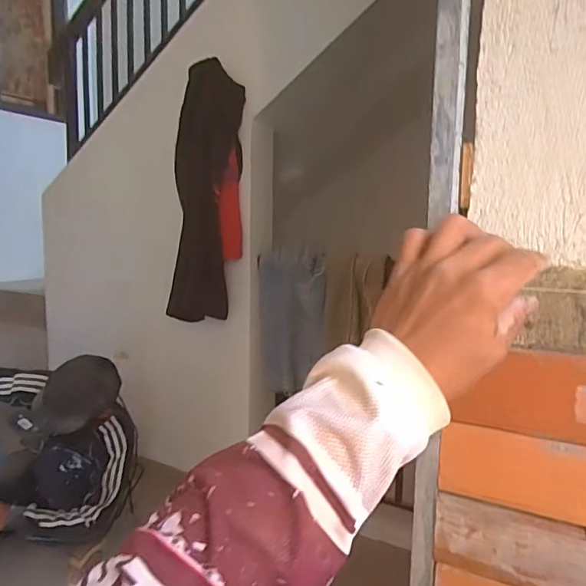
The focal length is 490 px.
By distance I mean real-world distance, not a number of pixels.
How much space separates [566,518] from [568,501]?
0.53 inches

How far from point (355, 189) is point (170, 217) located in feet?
2.394

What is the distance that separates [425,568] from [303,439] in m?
0.246

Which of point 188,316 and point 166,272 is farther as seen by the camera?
point 166,272

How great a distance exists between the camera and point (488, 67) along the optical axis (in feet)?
1.272

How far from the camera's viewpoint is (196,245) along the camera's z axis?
5.459ft

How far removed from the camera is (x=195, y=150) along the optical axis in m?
1.653

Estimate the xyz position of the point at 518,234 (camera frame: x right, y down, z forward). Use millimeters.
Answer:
(177, -46, 388)

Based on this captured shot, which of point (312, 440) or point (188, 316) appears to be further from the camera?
point (188, 316)

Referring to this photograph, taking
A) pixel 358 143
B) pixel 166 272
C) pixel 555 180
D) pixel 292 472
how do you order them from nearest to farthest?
1. pixel 292 472
2. pixel 555 180
3. pixel 358 143
4. pixel 166 272

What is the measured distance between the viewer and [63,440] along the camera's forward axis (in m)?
1.444

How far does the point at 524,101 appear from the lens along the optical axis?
0.377 m

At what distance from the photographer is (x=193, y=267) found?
167.8 centimetres

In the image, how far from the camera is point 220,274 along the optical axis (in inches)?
67.28

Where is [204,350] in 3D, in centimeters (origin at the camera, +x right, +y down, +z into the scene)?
(-42.3, 27.3, 235.6)

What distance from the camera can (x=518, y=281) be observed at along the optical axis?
0.976 ft

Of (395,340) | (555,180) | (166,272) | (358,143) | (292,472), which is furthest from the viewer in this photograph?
(166,272)

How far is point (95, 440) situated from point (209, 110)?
1.094 meters

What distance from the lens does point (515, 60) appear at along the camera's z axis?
37.7 cm

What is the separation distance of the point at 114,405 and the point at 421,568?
1207 millimetres

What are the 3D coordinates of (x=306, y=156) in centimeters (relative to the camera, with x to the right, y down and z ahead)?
(4.9, -49.6, 179.0)

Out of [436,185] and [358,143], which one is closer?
[436,185]

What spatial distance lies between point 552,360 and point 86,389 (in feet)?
4.257
